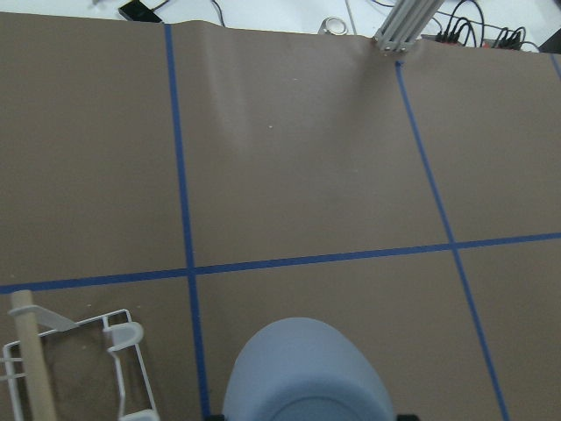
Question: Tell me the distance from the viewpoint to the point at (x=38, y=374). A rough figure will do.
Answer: around 30 centimetres

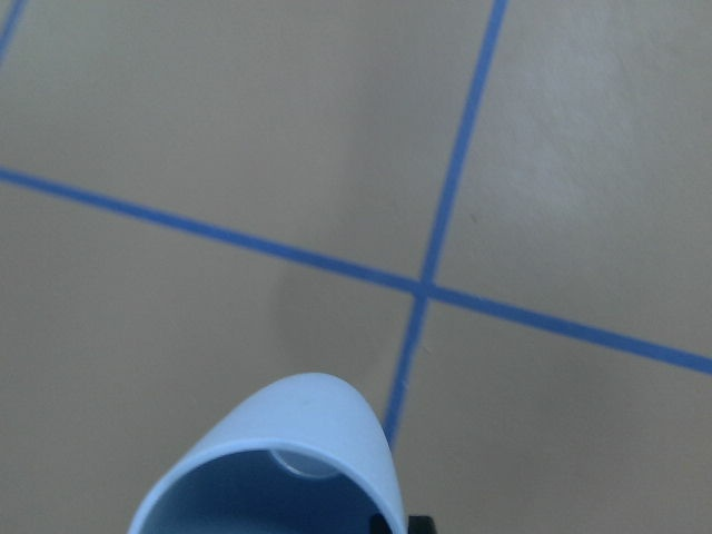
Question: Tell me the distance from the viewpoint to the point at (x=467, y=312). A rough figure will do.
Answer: around 37 centimetres

